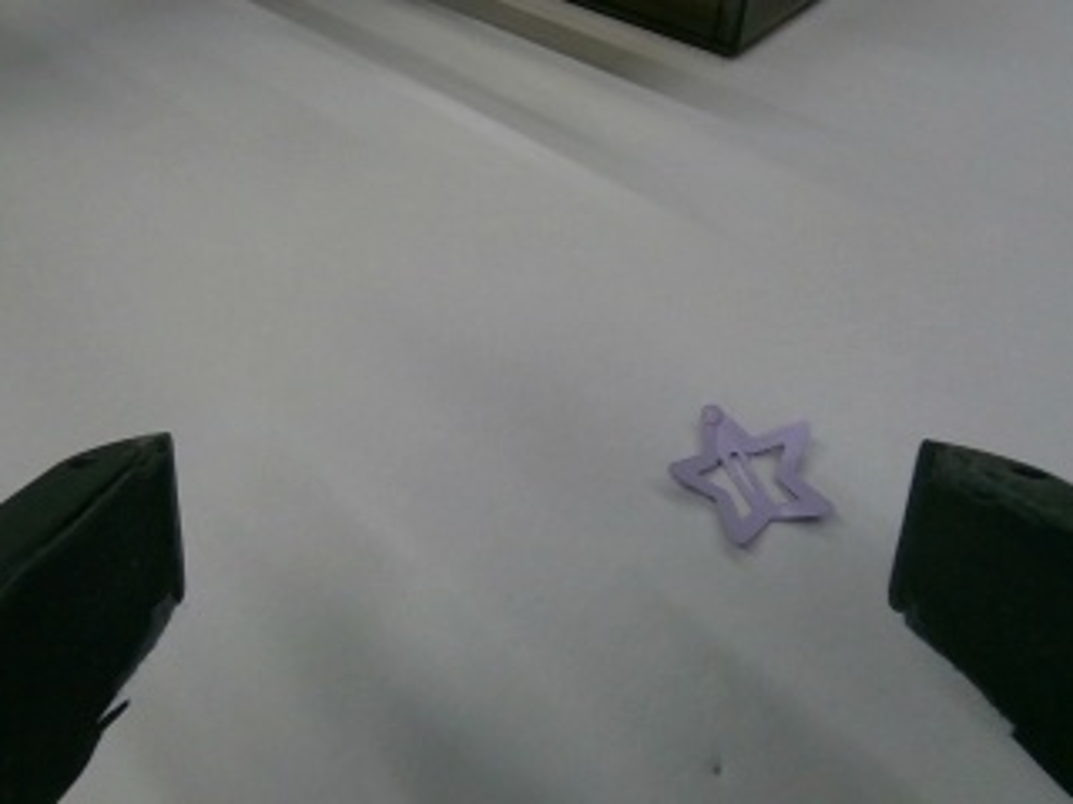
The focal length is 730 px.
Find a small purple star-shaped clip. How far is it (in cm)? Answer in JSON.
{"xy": [725, 443], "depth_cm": 14.3}
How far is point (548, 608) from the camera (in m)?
0.13
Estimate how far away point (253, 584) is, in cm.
13.7
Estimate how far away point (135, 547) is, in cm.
7.5
